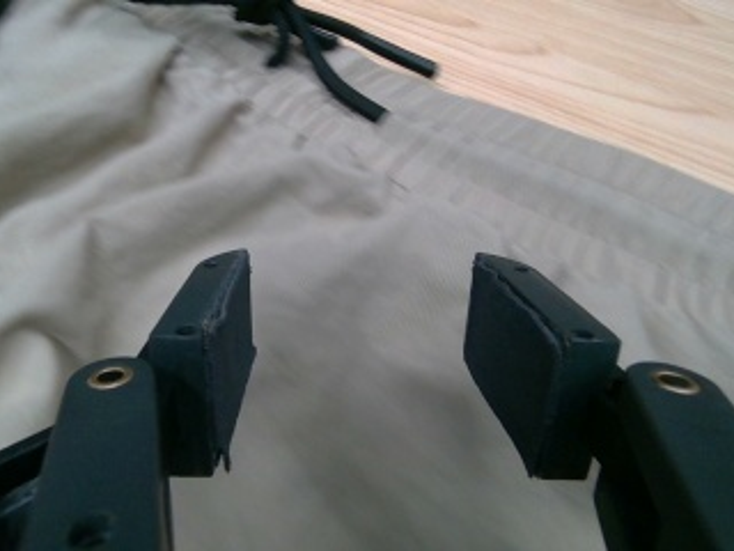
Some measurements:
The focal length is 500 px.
> Quick one: point x=723, y=274 nearer the lens than point x=563, y=384?
nope
> What's the distance to point x=450, y=368 from the camera position? Answer in cm.
12.2 cm
> what's the gap in depth from point x=721, y=423 to point x=251, y=379
Answer in cm.
5.0 cm
> is point x=407, y=242 behind point x=258, y=35 depth-wise
nope
> Tell me how far it is between point x=251, y=379 and point x=563, y=384. Answer in cm.
6.8 cm
> How far is it from point x=407, y=242 over to point x=258, y=35? Answer in cm.
12.4 cm
> How far is point x=450, y=368 to point x=723, y=274? Answer in cm.
9.6 cm
